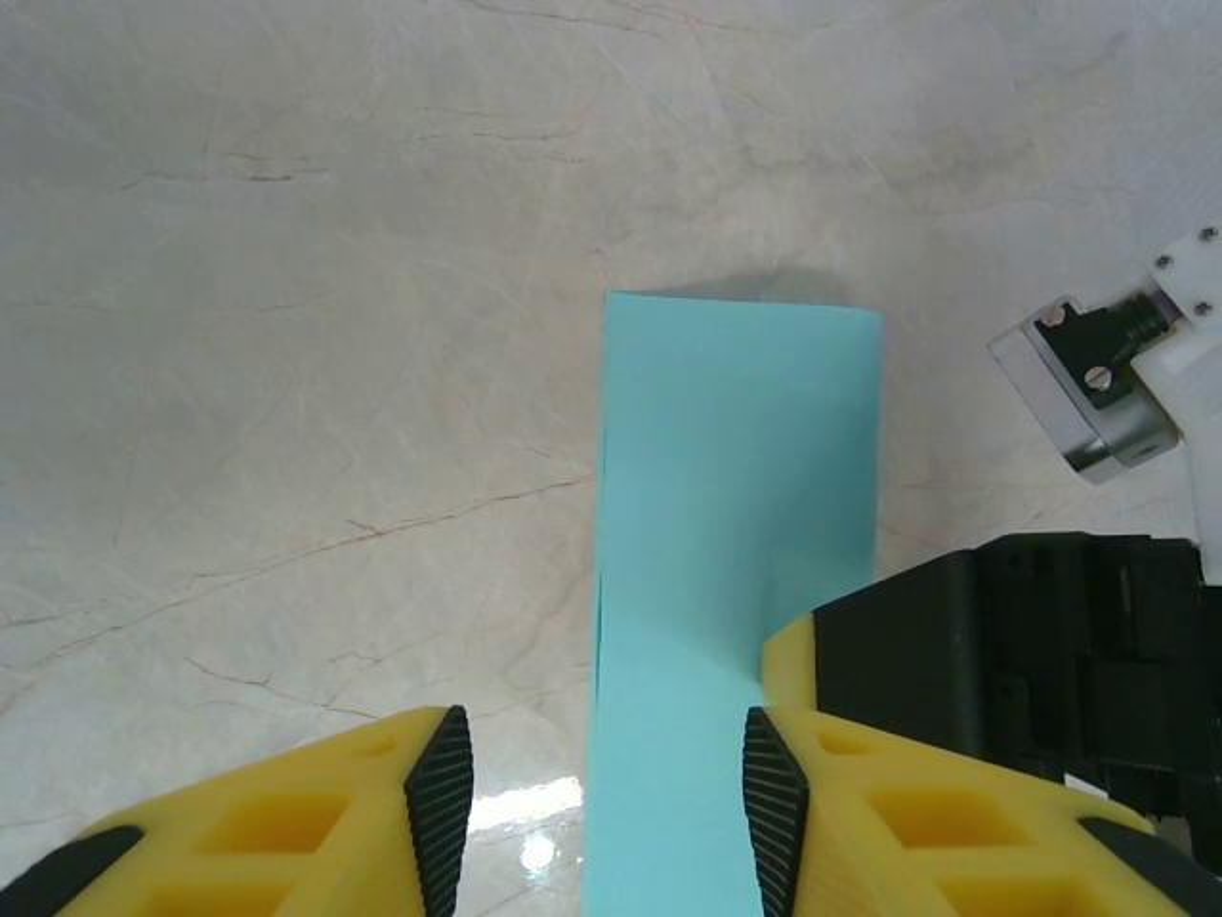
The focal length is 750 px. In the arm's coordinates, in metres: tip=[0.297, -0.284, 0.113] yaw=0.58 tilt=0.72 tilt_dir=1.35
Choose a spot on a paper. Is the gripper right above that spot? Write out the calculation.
Paper: pixel (739, 405)
Spot straight below the gripper: (385, 623)
Error right in the picture ≈ 0.104 m
Error up in the picture ≈ 0.054 m
Picture right, in the arm's axes = (cos(yaw), sin(yaw)) = (cos(0.58), sin(0.58)) = (0.836, 0.548)
Picture up, in the arm's axes = (-sin(yaw), cos(yaw)) = (-0.548, 0.836)
Move = error right × picture right + error up × picture up = 0.104 × (0.836, 0.548) + 0.054 × (-0.548, 0.836) = (0.057, 0.102) m
Target = tip + move = (0.297, -0.284) + (0.057, 0.102) = (0.354, -0.182) m
Distance to move = √(0.057² + 0.102²) = 0.117 m
Lined up (within 0.02 m)? 0.117 ≥ 0.02, so no
